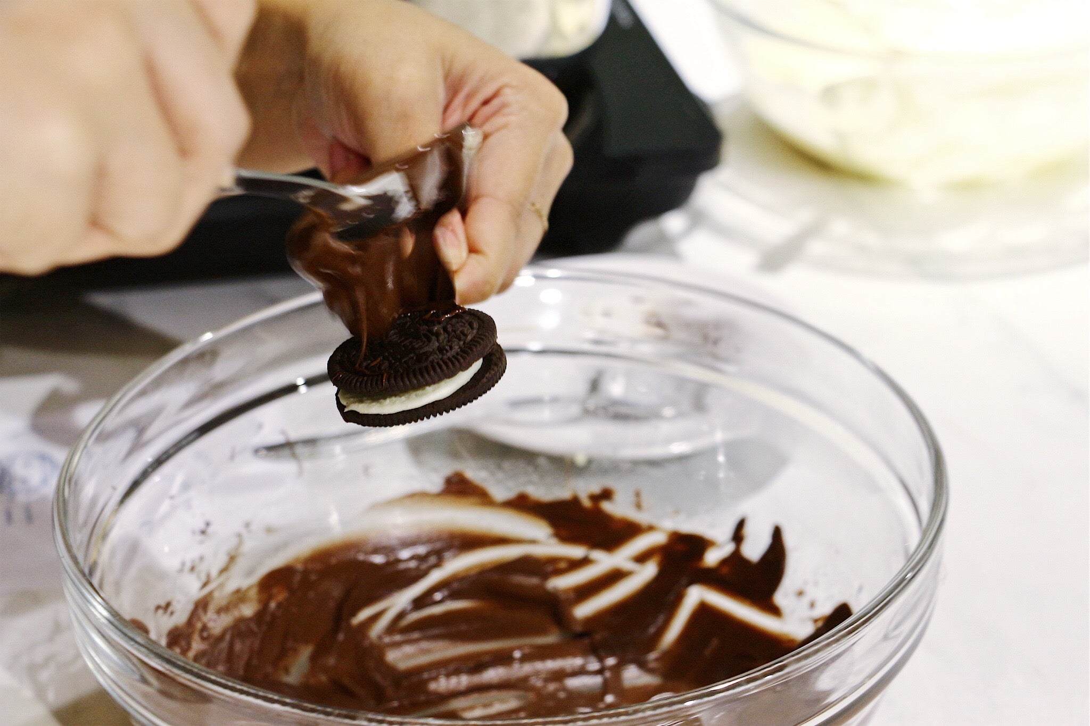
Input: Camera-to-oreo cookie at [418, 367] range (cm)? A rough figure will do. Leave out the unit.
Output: 42
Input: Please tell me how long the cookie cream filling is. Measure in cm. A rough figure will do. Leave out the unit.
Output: 4
